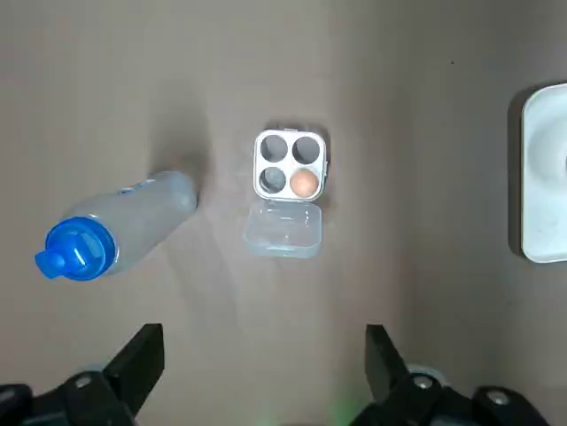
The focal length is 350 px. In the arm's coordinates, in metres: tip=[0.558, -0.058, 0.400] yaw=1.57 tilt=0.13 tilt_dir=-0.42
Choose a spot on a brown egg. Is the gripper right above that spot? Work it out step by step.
Brown egg: pixel (304, 182)
Going straight down, the gripper lands at: (296, 193)
Offset right in the image ≈ 0.012 m
Offset up in the image ≈ 0.016 m
Image right, in the arm's axes = (cos(yaw), sin(yaw)) = (cos(1.57), sin(1.57)) = (0.001, 1.000)
Image up, in the arm's axes = (-sin(yaw), cos(yaw)) = (-1.000, 0.001)
Move = offset right × image right + offset up × image up = 0.012 × (0.001, 1.000) + 0.016 × (-1.000, 0.001) = (-0.016, 0.012) m
Target = tip + move = (0.558, -0.058) + (-0.016, 0.012) = (0.542, -0.046) m
Distance to move = √((-0.016)² + 0.012²) = 0.02000 m
Lined up (within 0.02 m)? 0.02000 ≥ 0.02, so no
